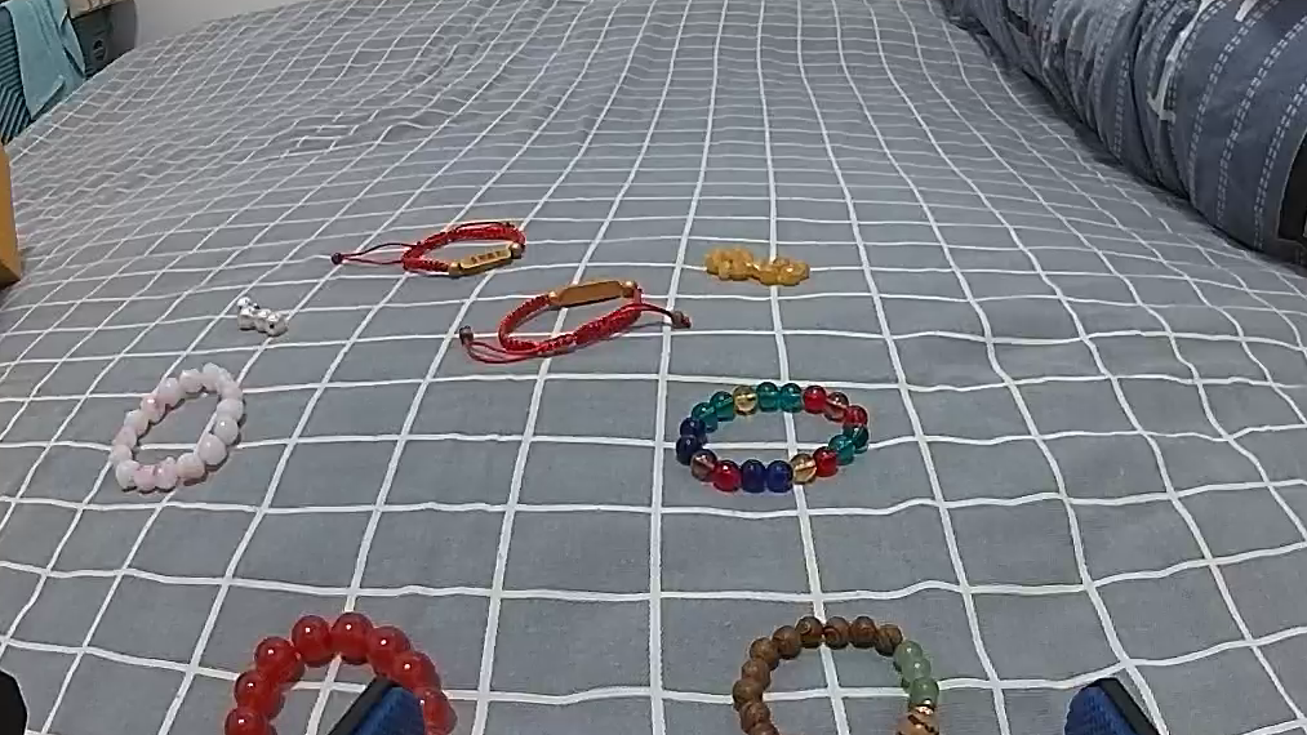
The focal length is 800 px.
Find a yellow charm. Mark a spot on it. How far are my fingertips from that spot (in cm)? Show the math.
Where the fingertips would meet: at (761, 689), depth ≈ 12.9 cm
Yellow charm: at (754, 268), depth ≈ 40.3 cm
Forward = object depth − fingertip depth = 40.3 − 12.9 = 27.4 cm
Right of the fingertips ≈ -0.2 cm
Down from the fingertips ≈ -14.1 cm
Total distance = √(forward² + right² + down²) = √(27.4² + (-0.2)² + (-14.1)²) = 30.8 cm
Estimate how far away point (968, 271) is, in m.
0.416
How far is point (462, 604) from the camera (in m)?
0.231
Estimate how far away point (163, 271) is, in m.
0.410
